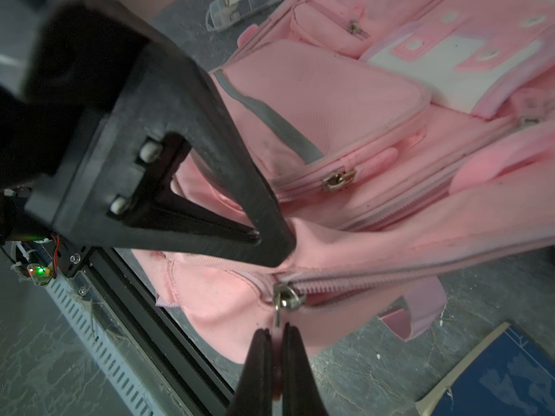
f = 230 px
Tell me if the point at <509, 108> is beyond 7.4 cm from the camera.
yes
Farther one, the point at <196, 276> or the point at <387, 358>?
Depth comparison of the point at <196, 276> and the point at <387, 358>: the farther is the point at <387, 358>.
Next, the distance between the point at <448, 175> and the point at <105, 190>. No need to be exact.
The direct distance between the point at <448, 175> and the point at <105, 190> works out to 14 cm.
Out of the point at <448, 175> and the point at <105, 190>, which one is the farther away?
Between the point at <448, 175> and the point at <105, 190>, the greater distance from the camera belongs to the point at <448, 175>.
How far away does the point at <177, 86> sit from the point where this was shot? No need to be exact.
Relative to the camera, the point at <177, 86> sits at a depth of 6 cm.
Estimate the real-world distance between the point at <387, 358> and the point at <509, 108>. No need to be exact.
Going straight from the point at <387, 358> to the point at <509, 108> covers 25 cm.
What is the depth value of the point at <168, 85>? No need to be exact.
As far as I can tell, the point at <168, 85> is 6 cm from the camera.
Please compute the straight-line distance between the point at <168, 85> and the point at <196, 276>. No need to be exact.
Between the point at <168, 85> and the point at <196, 276>, the distance is 8 cm.
